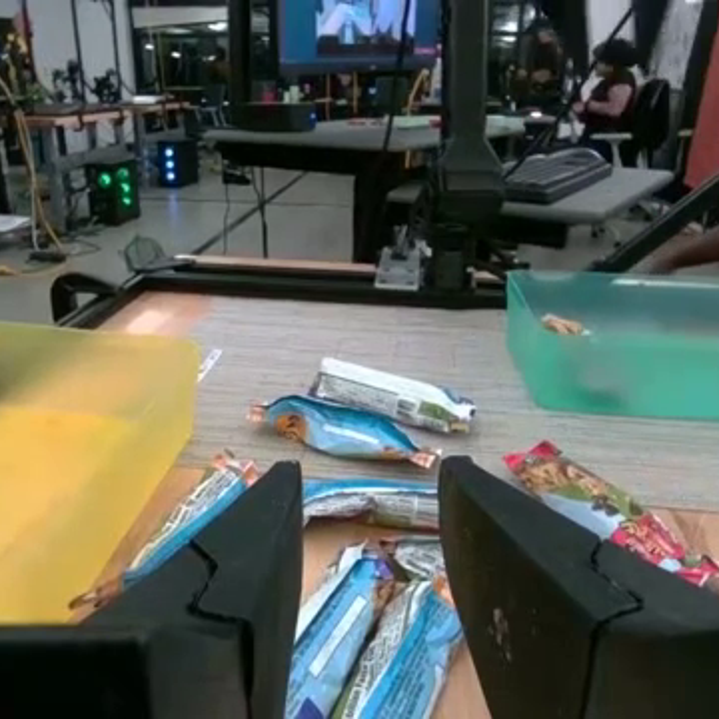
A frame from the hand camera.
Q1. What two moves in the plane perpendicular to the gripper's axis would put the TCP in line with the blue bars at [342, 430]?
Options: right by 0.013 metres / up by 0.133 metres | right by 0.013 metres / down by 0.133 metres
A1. right by 0.013 metres / down by 0.133 metres

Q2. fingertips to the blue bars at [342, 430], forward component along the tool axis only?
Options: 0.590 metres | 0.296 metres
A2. 0.296 metres

